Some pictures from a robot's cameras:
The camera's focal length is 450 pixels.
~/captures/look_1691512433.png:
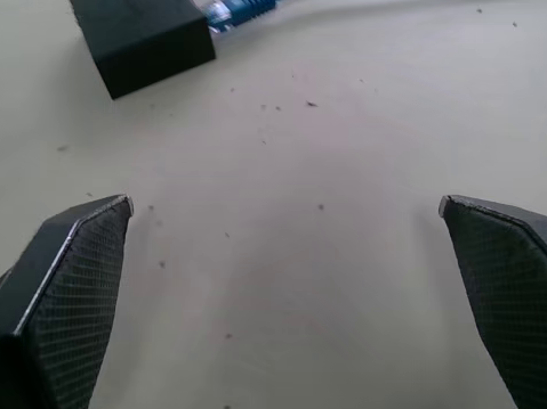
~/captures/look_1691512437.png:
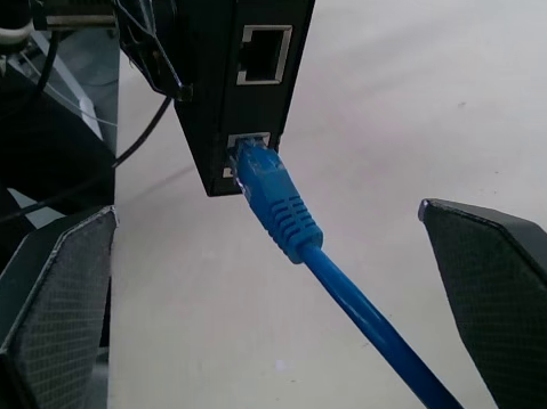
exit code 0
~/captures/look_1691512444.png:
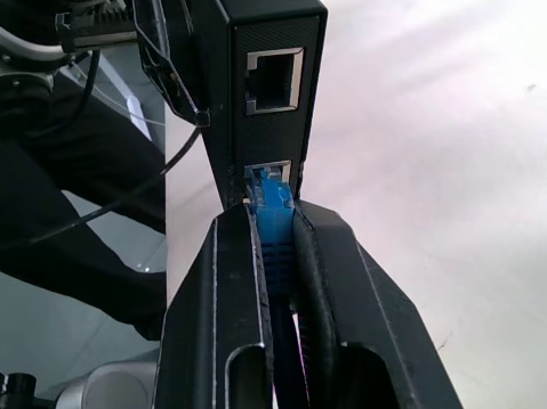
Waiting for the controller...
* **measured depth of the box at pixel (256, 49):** 8 cm
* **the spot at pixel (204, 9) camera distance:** 10 cm
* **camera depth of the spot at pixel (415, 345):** 6 cm
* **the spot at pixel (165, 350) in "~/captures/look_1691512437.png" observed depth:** 25 cm
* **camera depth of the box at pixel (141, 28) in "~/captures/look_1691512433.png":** 15 cm
